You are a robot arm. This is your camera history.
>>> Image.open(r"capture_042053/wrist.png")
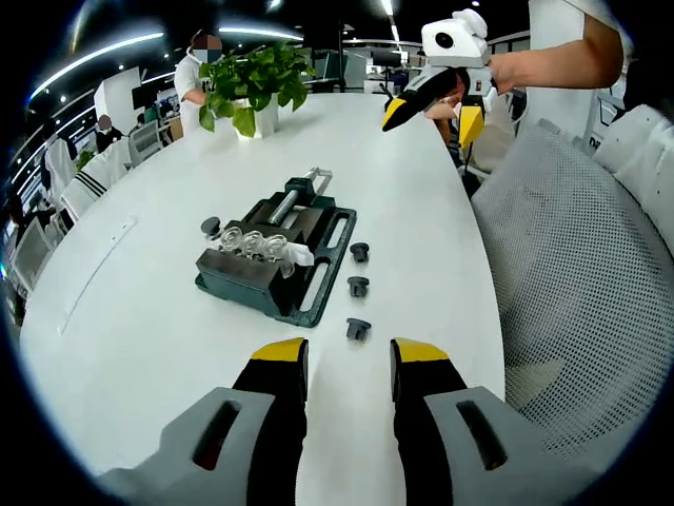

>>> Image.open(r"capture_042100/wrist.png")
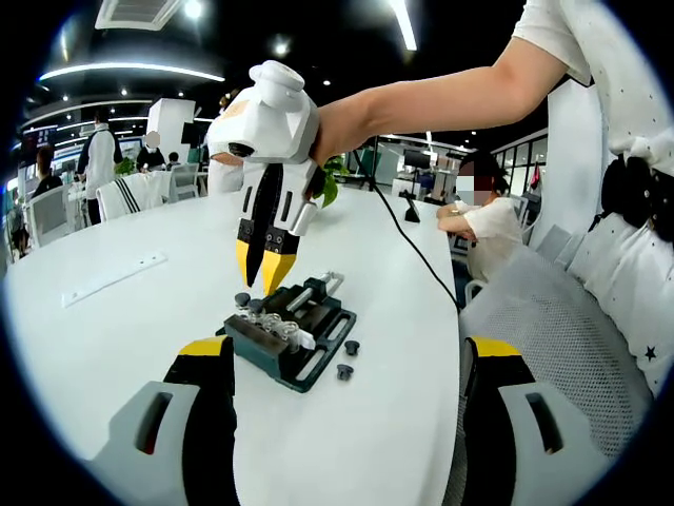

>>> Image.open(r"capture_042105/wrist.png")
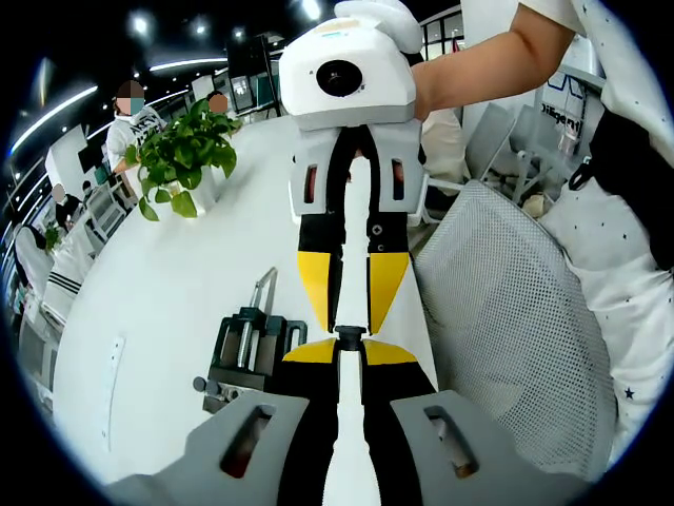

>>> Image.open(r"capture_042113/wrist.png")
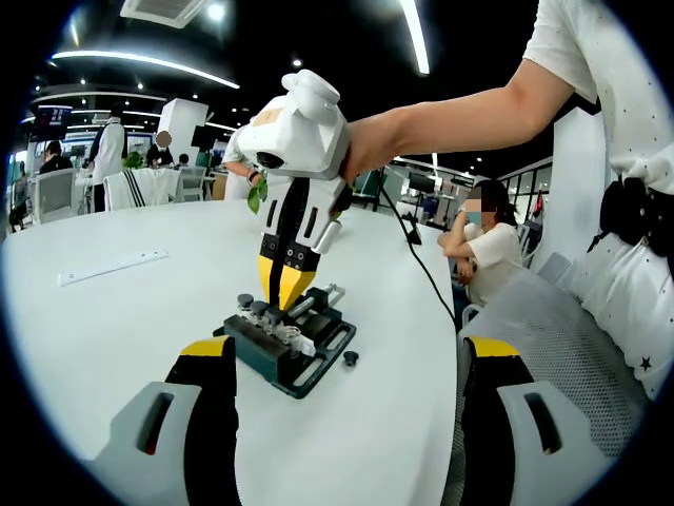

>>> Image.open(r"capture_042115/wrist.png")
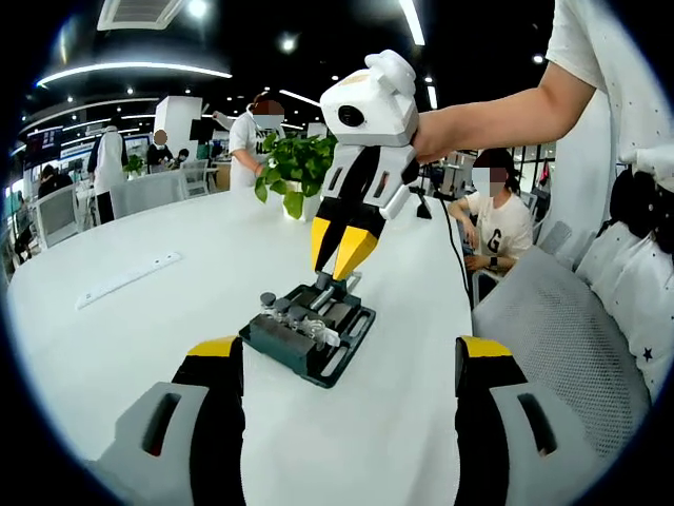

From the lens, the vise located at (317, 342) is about 22.3 cm away.
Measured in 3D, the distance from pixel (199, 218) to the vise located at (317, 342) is 68.4 cm.
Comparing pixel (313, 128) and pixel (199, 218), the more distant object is pixel (313, 128).
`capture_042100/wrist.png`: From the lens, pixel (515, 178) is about 377.4 cm away.
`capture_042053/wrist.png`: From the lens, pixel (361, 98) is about 116.6 cm away.
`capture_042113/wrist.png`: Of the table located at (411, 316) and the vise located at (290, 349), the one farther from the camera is the table.
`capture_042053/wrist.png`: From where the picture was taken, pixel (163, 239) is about 25.4 cm away.
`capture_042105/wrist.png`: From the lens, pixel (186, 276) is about 37.6 cm away.
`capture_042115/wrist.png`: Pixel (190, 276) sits 35.1 cm from the camera.
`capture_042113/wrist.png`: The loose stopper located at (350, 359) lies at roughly 24.4 cm from the camera.
